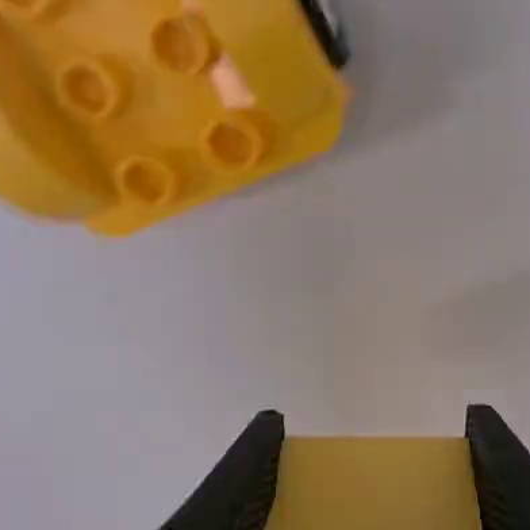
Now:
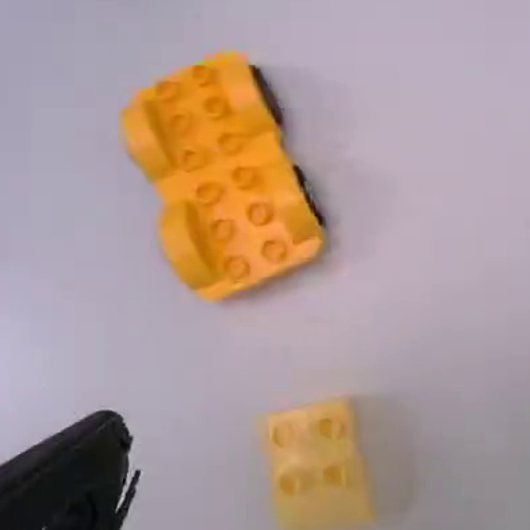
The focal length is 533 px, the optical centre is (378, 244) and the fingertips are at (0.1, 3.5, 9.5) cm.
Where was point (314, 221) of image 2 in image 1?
[323, 64]
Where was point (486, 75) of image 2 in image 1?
out of view
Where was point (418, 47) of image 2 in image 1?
out of view
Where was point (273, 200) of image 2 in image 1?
[214, 20]
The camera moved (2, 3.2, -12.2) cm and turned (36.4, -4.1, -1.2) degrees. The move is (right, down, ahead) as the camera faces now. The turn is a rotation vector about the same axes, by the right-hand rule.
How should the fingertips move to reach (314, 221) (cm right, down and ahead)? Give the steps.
In image 1: (323, 64)
Lens distortion: small
Corrected for the turn = (323, 64) rotated by (-36.4, 4.1, 1.2) degrees = (363, 414)
Disparity in y = 414 - 221 = 193 px
Pixels from centre = 414 - 244 = 170 px
Depth = (focal length * move down - pixels from centre * move ahead) / disparity = (533 * 3.2 - 170 * (-12.2)) / 193 = (1705.6 - (-2074)) / 193 = 3779.6 / 193 = 19.6 cm
Right of the camera = (x - centre x) * depth / focal length = (314 - 378) * 19.6 / 533 = -2.4 cm
Down from the camera = (y - centre y) * depth / focal length = (221 - 244) * 19.6 / 533 = -0.8 cm
From the fingertips = (right, down, depth) - fingertips = (-2.4, -0.8, 19.6) - (0.1, 3.5, 9.5) = (-2.5, -4.3, 10.1) cm
Would the fingertips close on that exact spot? no
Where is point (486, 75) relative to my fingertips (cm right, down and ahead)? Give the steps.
In image 1: out of view, so can't triangulate
Depth: about 23.1 cm
Right of the camera = (x - centre x) * depth / focal length = (486 - 378) * 23.1 / 533 = 4.7 cm
Down from the camera = (y - centre y) * depth / focal length = (75 - 244) * 23.1 / 533 = -7.3 cm
From the fingertips = (right, down, depth) - fingertips = (4.7, -7.3, 23.1) - (0.1, 3.5, 9.5) = (4.6, -10.8, 13.6) cm
Would the fingertips close on that exact spot? no
